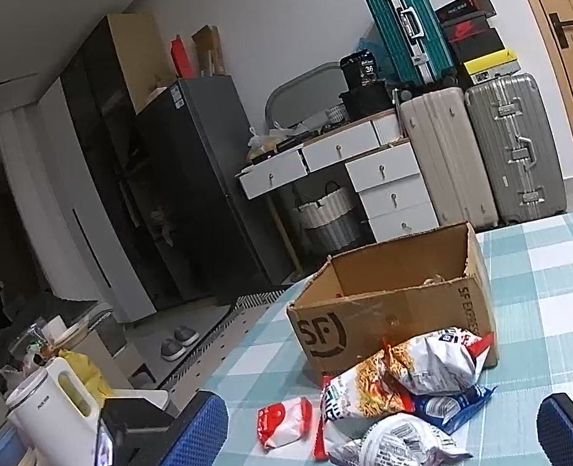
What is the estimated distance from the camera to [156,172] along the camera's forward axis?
8.141 ft

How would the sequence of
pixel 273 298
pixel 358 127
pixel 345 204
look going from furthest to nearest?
1. pixel 273 298
2. pixel 345 204
3. pixel 358 127

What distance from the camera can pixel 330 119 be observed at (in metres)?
2.09

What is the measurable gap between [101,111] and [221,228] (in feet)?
4.71

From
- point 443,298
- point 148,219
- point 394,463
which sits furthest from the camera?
point 148,219

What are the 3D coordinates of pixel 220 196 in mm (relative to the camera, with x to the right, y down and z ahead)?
(-401, -219, 2248)

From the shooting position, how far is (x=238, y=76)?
2479mm

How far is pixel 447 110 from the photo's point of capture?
5.040 ft

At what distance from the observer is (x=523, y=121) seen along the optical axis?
1366 mm

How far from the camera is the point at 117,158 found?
2.67 meters

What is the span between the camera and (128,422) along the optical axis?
15.9 centimetres

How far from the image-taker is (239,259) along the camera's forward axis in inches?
93.17

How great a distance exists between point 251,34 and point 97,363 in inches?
83.95

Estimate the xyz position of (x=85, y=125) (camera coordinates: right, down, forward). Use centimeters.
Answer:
(-169.9, -91.9, 272.4)

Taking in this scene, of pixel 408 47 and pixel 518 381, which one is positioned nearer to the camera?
pixel 518 381

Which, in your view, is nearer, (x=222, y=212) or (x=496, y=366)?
(x=496, y=366)

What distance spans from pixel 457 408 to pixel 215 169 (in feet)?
6.86

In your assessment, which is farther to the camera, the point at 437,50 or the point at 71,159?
the point at 71,159

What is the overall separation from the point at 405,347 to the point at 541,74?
2106mm

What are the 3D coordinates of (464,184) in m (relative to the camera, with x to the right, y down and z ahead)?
(0.813, -0.246, 1.617)

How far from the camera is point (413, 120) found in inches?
64.36

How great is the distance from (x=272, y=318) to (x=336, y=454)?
43.2 cm

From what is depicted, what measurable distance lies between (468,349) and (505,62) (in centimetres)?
172.0
